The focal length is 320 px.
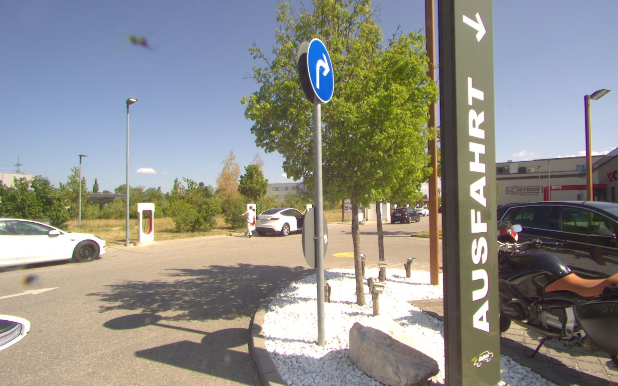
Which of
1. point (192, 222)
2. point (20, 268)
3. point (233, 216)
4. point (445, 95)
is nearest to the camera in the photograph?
point (445, 95)

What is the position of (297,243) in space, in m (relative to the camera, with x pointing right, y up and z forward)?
(-0.53, -1.92, 14.15)

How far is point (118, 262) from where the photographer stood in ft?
31.0

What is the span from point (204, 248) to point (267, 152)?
31.5 ft

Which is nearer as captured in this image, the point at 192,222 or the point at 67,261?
the point at 67,261

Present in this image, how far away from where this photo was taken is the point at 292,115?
3.75 metres

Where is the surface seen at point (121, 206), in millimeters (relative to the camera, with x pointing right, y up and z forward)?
(-21497, -801, 36175)

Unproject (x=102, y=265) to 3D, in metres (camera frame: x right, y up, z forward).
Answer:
(-5.91, -1.83, 9.03)

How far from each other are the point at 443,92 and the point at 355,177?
1.90m

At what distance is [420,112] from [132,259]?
9.83 m

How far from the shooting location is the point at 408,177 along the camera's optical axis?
409cm

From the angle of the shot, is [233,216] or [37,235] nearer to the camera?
[37,235]

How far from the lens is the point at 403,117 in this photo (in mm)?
3371

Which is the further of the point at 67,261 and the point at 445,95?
the point at 67,261

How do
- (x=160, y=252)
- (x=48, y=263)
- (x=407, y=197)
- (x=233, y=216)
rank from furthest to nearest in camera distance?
(x=233, y=216) > (x=160, y=252) > (x=48, y=263) > (x=407, y=197)

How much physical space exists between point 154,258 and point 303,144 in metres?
7.98

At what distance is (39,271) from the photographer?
8181mm

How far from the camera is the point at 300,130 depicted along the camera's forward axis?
160 inches

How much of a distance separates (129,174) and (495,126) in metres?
14.7

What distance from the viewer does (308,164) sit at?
414cm

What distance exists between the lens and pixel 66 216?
13.6 m

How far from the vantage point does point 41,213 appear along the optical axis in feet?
42.9

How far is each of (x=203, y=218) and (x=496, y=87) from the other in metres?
19.1
